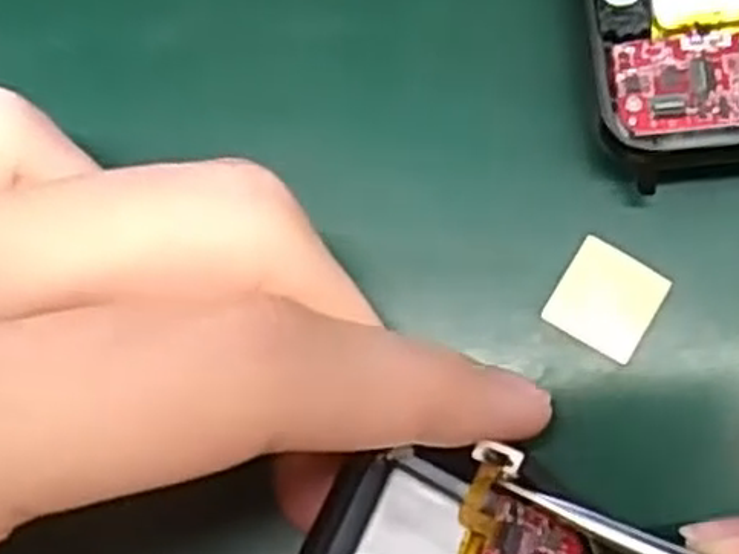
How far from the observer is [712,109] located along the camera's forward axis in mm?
154

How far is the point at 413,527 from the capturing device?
0.137 metres

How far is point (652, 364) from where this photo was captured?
6.05 inches

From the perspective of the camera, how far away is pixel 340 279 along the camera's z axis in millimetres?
139

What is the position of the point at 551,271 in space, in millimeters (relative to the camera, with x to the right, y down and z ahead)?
(29, -1, 159)

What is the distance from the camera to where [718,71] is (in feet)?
0.506

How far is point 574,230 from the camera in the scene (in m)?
0.160

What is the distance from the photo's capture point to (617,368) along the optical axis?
6.05 inches

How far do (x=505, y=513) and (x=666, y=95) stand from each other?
0.223ft

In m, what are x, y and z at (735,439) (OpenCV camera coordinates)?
(0.057, 0.025, 0.150)

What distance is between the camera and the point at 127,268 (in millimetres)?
121

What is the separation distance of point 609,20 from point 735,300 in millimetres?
47

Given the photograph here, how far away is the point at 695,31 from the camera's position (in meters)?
0.157

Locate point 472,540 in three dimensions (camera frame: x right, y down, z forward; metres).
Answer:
(0.015, 0.038, 0.140)

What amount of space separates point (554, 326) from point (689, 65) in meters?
0.045
